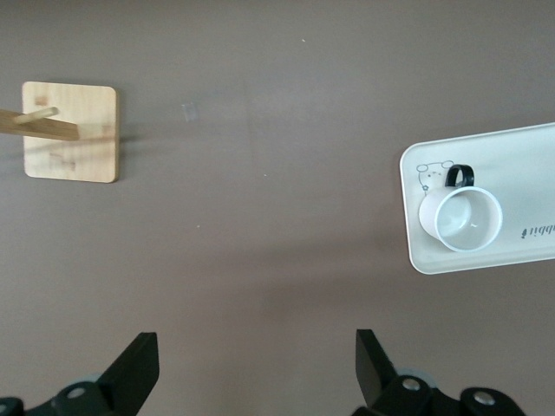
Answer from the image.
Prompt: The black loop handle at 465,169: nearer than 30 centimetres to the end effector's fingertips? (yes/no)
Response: No.

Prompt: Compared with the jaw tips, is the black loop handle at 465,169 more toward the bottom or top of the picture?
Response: Top.

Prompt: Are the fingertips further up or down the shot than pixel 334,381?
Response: Up.

